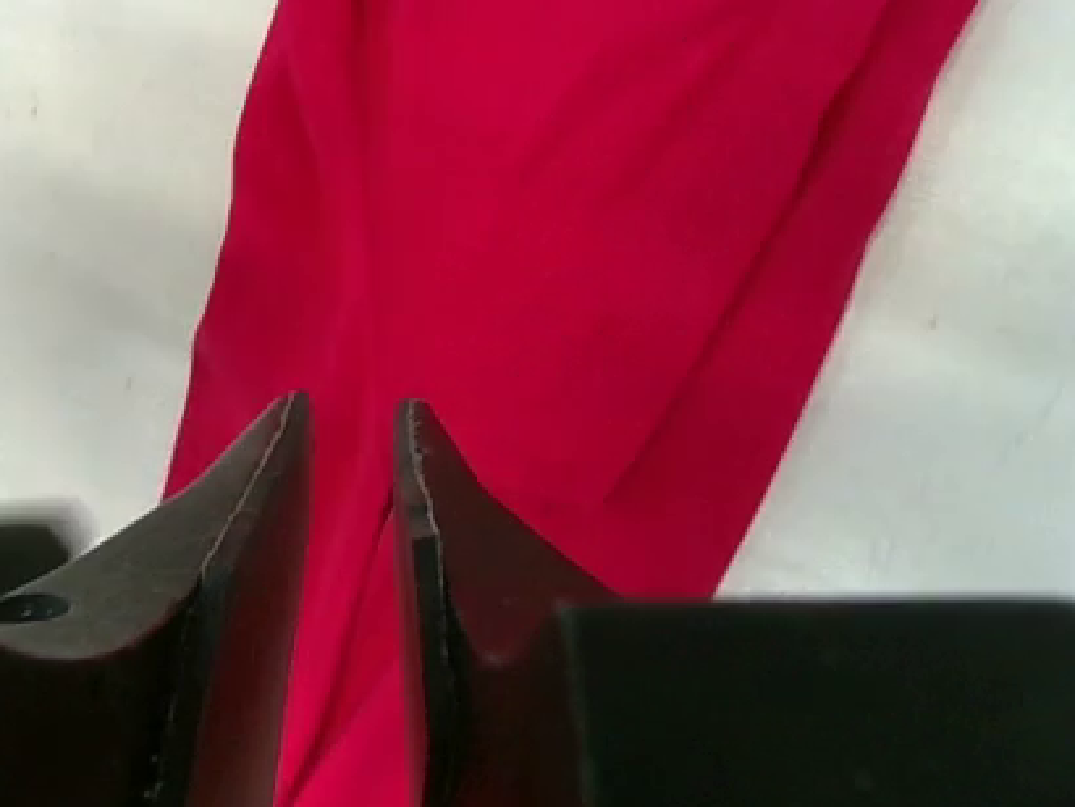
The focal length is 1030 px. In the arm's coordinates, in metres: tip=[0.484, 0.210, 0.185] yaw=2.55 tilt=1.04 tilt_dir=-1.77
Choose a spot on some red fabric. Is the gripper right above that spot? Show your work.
Red fabric: at (606, 51)
Going straight down, the gripper lands at: (683, 390)
Gap right in the image ~ -0.020 m
Gap up in the image ~ 0.096 m
Image right, in the arm's axes = (cos(yaw), sin(yaw)) = (cos(2.55), sin(2.55)) = (-0.830, 0.558)
Image up, in the arm's axes = (-sin(yaw), cos(yaw)) = (-0.558, -0.830)
Move = gap right * image right + gap up * image up = -0.020 * (-0.830, 0.558) + 0.096 * (-0.558, -0.830) = (-0.037, -0.091) m
New position = tip + move = (0.484, 0.210) + (-0.037, -0.091) = (0.447, 0.119) m
Length of the move = sqrt((-0.037)**2 + (-0.091)**2) = 0.098 m
Lined up (within 0.02 m)? 0.098 >= 0.02, so no
